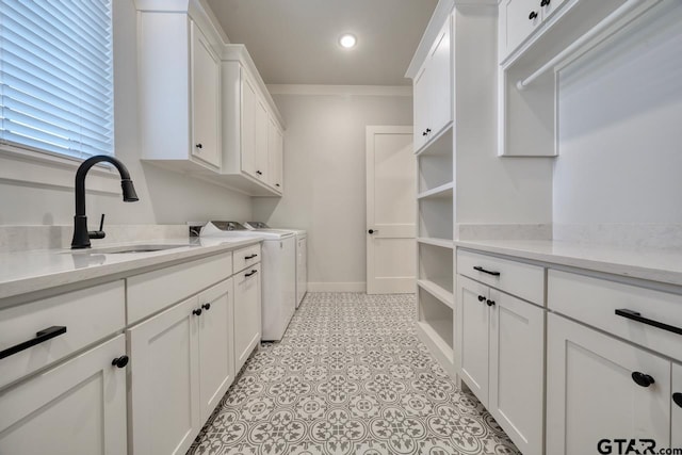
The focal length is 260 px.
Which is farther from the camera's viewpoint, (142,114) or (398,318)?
(398,318)

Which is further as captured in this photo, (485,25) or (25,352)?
(485,25)

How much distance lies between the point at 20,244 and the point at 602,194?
93.2 inches

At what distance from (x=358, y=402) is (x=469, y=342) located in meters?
0.64

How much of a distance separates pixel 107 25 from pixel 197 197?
1.12 m

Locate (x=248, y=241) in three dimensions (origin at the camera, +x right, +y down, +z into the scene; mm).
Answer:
(-581, 87, 1633)

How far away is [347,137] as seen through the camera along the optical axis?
11.5 feet

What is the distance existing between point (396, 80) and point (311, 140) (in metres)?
1.34

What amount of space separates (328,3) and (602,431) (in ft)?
9.76

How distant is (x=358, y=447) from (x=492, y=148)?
1580 mm

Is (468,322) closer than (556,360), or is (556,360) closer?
(556,360)

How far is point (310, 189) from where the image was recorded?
138 inches

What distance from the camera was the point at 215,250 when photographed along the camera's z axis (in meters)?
1.17

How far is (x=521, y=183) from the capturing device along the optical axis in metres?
1.42

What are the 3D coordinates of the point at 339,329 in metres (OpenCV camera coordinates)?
(-0.01, 0.88, 2.23)

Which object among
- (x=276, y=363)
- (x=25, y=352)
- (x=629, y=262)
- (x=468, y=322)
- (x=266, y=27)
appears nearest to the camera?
(x=25, y=352)

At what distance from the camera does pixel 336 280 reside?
352 cm

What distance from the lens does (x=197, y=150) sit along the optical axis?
165 cm

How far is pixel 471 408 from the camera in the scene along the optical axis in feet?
4.23

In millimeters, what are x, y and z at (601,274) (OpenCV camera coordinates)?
(670, 121, 666)

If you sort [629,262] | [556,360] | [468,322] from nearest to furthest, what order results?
1. [629,262]
2. [556,360]
3. [468,322]

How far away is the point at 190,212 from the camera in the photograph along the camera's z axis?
2.02 metres

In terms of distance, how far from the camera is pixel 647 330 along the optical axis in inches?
22.6
